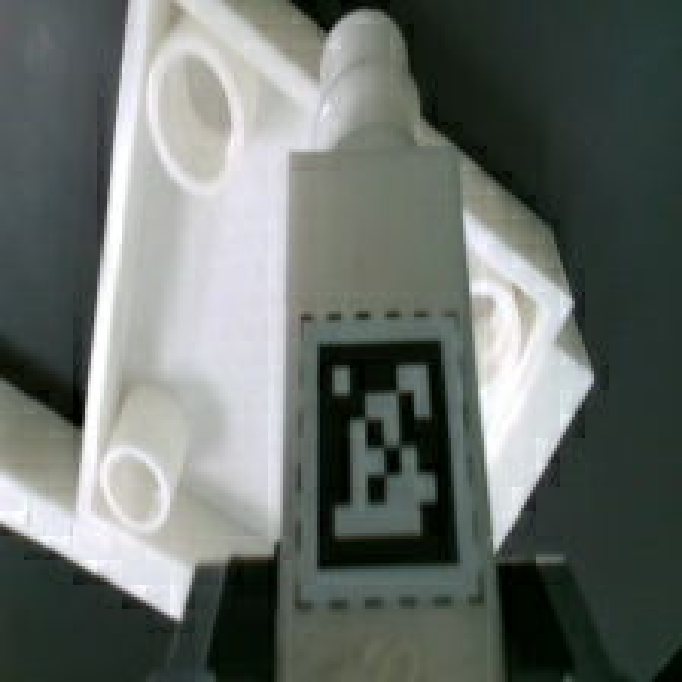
<question>How far back from the surface at (232, 181) is the surface at (13, 534) along the optical axis?</question>
<answer>8.0cm</answer>
<question>How far into the scene is the surface at (89, 625), counting from the camera?</question>
<answer>30.7cm</answer>
<question>Is the distance from the camera to the surface at (172, 513) smaller than the distance from the camera to the surface at (257, 138)? Yes or no?</question>
<answer>no</answer>
<question>the depth at the surface at (181, 71)?</question>
<answer>18.0cm</answer>
<question>What is the distance between the camera and the surface at (165, 299)?</question>
<answer>22.1cm</answer>
